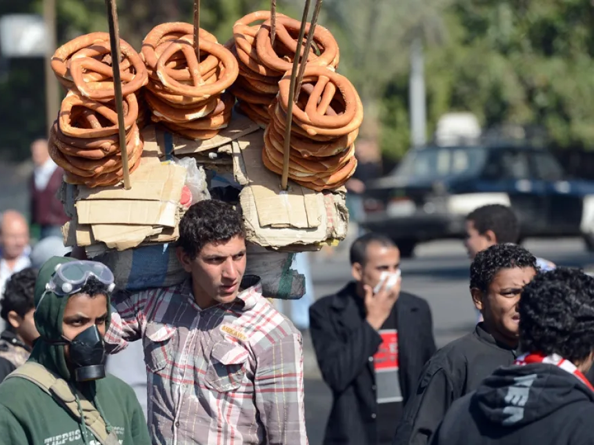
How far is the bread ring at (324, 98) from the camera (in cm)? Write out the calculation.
Edge pixels: (278, 105), (362, 105)
True size: about 27.7 cm
Size in the image = 362 - 278 = 84 px
Focal length: about 2640 px
Depth = focal length * true size / size in the image = 2640 * 27.7 / 84 = 870.6 cm
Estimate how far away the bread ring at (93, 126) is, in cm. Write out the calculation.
Edge pixels: (58, 113), (137, 115)
True size: about 25.8 cm
Size in the image = sqrt((137 - 58)^2 + (115 - 113)^2) = 79 px
Depth = focal length * true size / size in the image = 2640 * 25.8 / 79 = 862.2 cm
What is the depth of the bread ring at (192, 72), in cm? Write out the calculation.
Edge pixels: (156, 72), (238, 72)
True size: about 27.6 cm
Size in the image = 238 - 156 = 82 px
Depth = focal length * true size / size in the image = 2640 * 27.6 / 82 = 888.6 cm
